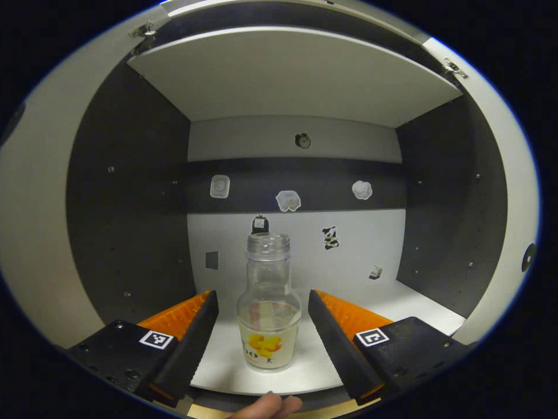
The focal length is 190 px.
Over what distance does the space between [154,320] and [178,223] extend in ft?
0.814

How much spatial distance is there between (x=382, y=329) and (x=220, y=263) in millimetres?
320

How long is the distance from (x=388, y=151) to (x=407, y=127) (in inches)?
3.37

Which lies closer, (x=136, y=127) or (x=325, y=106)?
(x=136, y=127)

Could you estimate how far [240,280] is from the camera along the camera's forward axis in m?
0.337

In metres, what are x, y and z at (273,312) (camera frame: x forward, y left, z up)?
(0.134, 0.003, -0.097)

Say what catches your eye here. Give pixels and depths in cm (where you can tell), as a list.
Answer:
- clear glass bottle (269, 302)
- back wall (299, 256): 34.3 cm
- shelf (291, 75): 20.1 cm

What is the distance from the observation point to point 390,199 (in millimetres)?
352

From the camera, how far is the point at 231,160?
0.333 metres

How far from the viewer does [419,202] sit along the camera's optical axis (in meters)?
0.310

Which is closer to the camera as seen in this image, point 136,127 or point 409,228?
point 136,127

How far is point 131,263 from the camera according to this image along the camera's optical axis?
15.7 cm

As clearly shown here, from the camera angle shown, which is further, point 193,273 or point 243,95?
point 193,273

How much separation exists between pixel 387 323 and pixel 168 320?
13.8 cm

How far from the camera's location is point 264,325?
0.129 meters

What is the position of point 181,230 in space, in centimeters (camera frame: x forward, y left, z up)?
(30.3, 17.8, -4.3)

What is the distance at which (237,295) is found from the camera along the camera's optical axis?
0.338 metres

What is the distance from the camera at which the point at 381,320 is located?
0.275 ft
